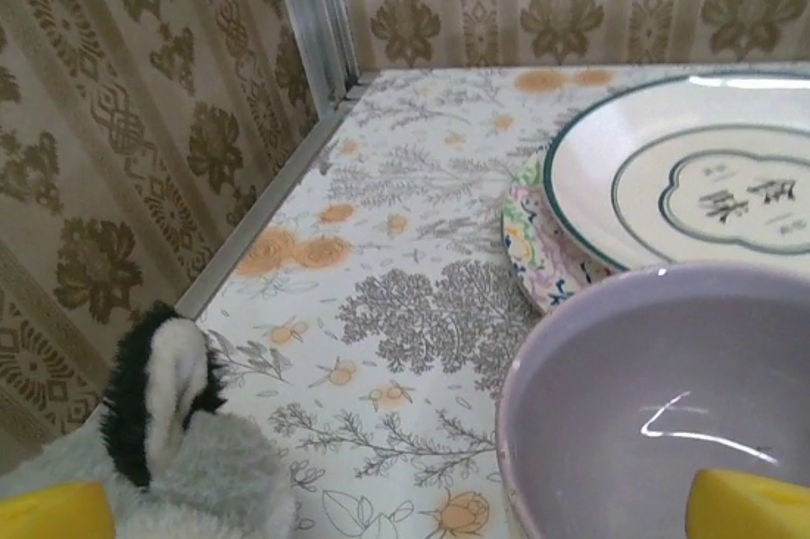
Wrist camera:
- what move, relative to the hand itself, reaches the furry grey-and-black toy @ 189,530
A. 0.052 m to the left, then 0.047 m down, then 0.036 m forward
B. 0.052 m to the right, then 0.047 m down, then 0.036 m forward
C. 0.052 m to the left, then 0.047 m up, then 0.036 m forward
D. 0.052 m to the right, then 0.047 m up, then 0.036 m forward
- A
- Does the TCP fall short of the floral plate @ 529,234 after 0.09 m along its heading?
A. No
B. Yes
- B
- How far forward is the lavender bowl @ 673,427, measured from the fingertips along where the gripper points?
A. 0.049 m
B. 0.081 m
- B
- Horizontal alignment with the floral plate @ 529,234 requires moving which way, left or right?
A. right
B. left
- A
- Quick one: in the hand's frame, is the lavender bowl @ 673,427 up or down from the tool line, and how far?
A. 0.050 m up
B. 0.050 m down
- B
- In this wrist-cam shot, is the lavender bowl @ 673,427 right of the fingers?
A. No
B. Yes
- B
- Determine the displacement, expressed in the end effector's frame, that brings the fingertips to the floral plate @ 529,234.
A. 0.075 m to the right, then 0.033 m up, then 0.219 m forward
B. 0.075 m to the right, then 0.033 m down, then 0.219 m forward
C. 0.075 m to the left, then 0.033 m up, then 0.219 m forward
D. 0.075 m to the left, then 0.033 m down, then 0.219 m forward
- B
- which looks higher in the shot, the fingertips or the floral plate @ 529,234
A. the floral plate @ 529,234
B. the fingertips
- A
